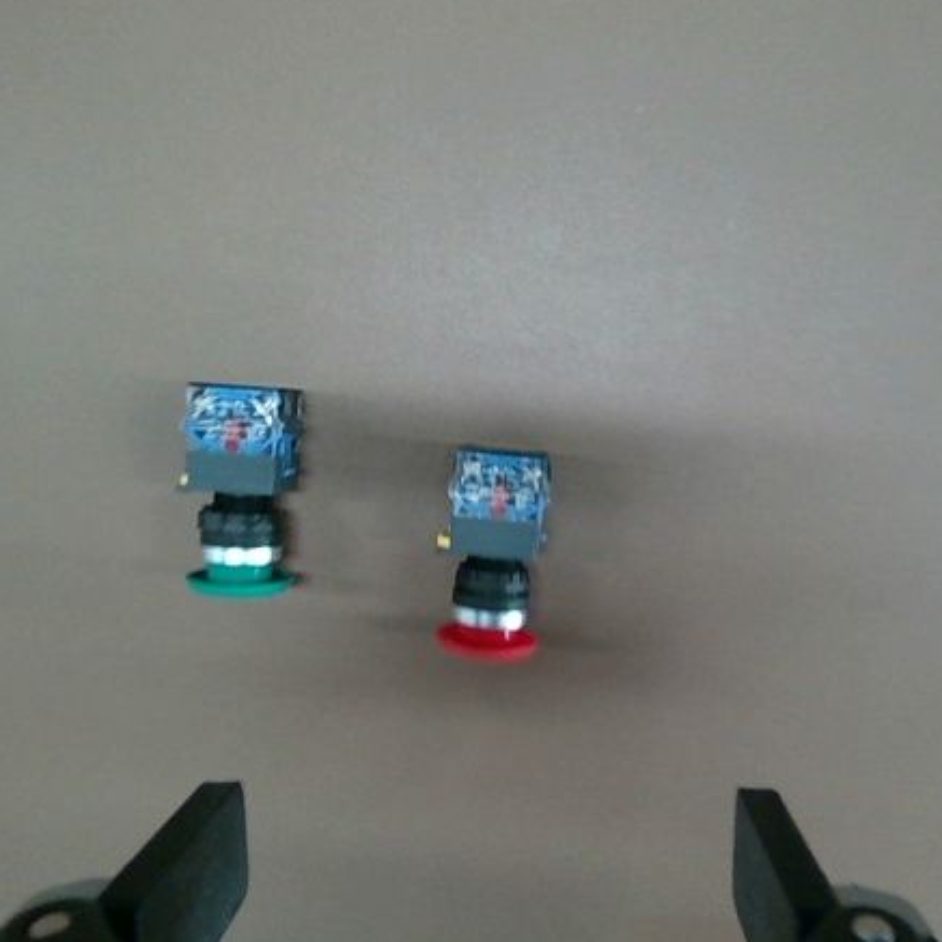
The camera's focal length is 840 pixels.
Swiping on a touchscreen showing this image from the red button seen at (494, 559) straight over to the like green-capped button seen at (240, 503), would the swipe go right or left?
Left.
If a tool sweeps the like green-capped button seen at (240, 503) leftward in the camera image, does the like green-capped button seen at (240, 503) get closer to the red button seen at (494, 559)?
No.
